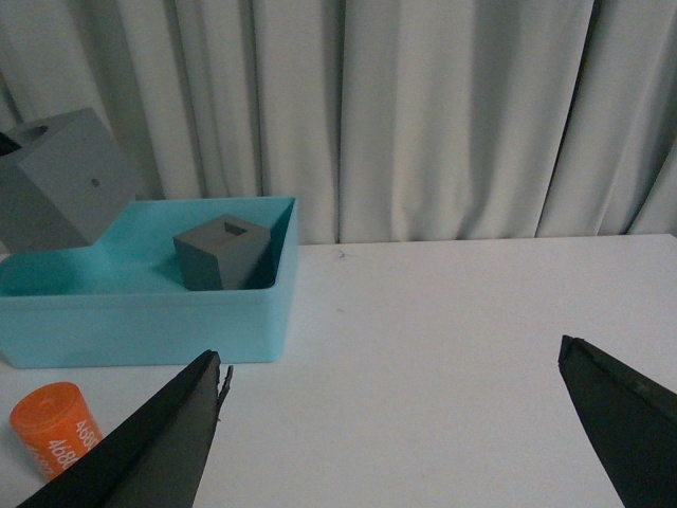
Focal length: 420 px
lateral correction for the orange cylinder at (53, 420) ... left
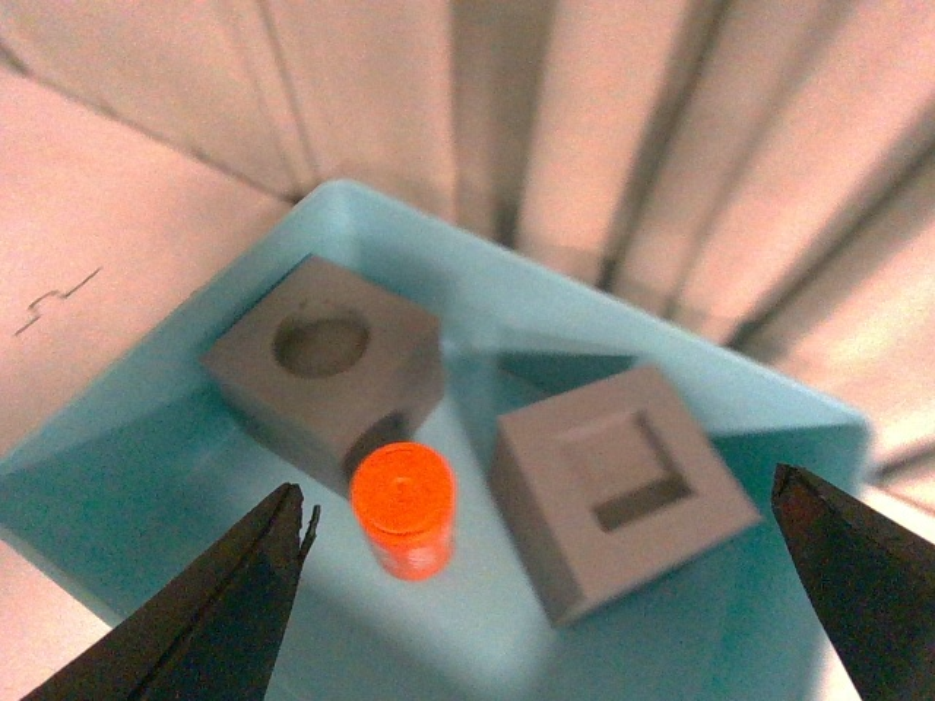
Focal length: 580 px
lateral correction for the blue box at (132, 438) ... left
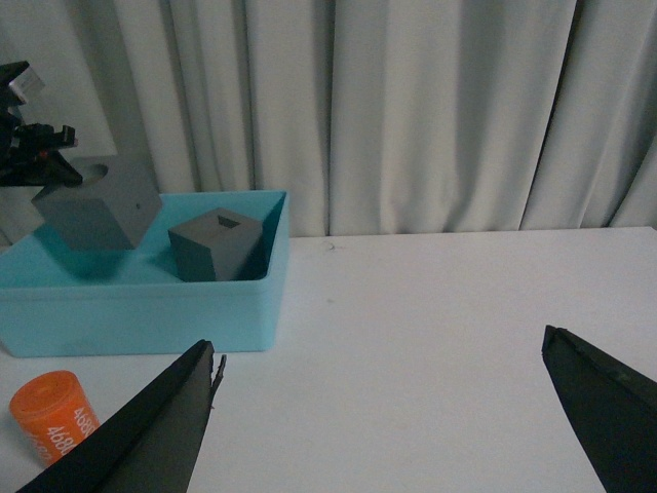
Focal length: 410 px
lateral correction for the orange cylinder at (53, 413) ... left
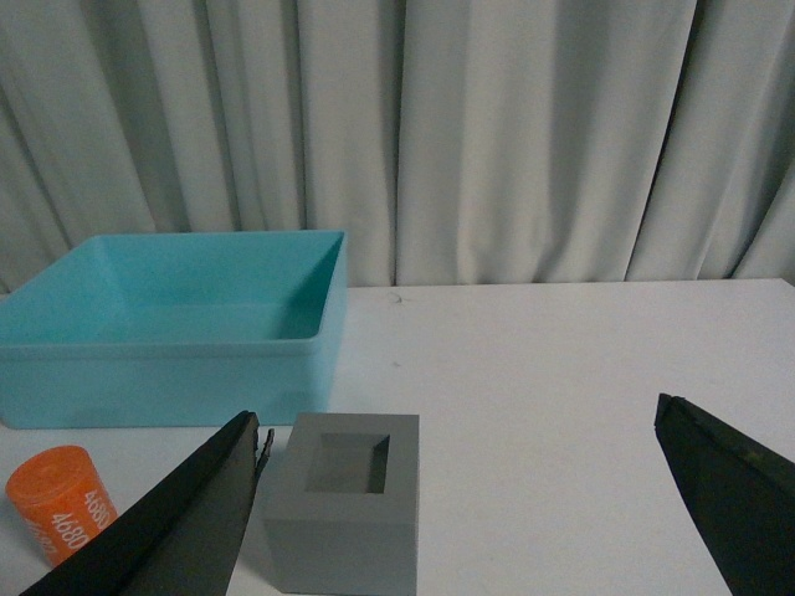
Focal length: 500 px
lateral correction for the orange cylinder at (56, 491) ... left
